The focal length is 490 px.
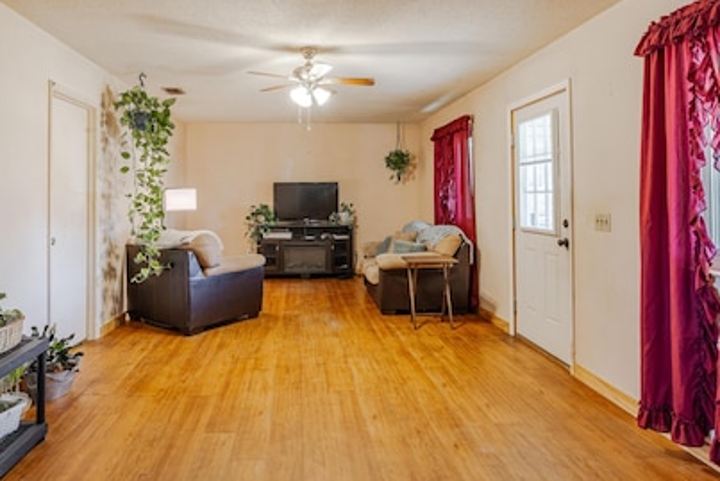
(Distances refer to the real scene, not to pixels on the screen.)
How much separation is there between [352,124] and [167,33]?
4575 mm

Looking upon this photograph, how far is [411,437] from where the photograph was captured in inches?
101

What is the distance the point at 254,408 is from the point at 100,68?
322 cm

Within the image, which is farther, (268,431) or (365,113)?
(365,113)

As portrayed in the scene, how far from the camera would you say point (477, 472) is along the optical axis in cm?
227

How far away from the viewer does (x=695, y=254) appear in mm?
2428

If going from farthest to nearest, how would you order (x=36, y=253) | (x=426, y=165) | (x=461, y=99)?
1. (x=426, y=165)
2. (x=461, y=99)
3. (x=36, y=253)

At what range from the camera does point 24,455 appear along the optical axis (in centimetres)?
220

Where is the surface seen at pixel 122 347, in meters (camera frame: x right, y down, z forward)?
(-1.94, 0.87, 3.89)

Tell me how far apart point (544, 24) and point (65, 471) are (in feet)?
12.3

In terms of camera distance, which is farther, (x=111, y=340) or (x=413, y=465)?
(x=111, y=340)

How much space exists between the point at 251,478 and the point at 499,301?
334cm

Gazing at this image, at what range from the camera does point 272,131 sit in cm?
753

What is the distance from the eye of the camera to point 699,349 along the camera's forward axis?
245cm

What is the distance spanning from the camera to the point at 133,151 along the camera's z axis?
4.75 metres

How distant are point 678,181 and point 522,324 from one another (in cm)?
229

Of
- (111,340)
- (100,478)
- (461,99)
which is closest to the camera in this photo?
(100,478)

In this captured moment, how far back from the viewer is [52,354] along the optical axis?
2.93 metres

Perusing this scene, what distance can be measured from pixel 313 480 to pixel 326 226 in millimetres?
5408

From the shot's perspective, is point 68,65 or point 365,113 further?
point 365,113

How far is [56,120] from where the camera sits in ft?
11.3

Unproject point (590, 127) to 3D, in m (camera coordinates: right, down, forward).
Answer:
(1.47, -0.73, 3.34)

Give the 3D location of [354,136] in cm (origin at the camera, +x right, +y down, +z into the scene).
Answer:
(-12, -163, 772)
